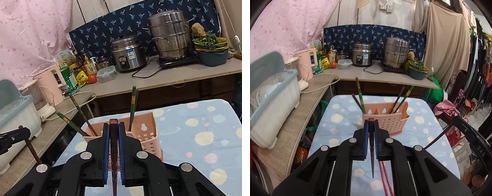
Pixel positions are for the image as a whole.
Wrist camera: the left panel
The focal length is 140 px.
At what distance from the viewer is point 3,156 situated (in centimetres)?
38.5

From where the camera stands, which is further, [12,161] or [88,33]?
[88,33]

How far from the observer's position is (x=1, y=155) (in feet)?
1.231

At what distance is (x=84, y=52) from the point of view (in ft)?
4.671

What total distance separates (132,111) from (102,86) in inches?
27.44

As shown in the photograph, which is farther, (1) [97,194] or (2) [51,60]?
(2) [51,60]

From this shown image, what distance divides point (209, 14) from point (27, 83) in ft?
4.641

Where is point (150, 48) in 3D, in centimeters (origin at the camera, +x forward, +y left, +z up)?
(126.0, -27.5, 46.5)

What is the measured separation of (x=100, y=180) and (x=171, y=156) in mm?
368

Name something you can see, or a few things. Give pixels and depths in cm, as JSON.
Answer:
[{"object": "pink perforated basket", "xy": [145, 131], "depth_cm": 38.0}]

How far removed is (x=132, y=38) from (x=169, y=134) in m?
0.800

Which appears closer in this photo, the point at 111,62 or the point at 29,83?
the point at 29,83

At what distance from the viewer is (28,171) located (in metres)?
0.391

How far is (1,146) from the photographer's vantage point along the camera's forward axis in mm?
112

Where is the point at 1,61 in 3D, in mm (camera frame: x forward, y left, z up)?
(631, 735, 222)

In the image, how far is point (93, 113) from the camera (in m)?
1.012

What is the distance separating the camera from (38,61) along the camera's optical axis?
951 millimetres

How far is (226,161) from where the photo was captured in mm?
270
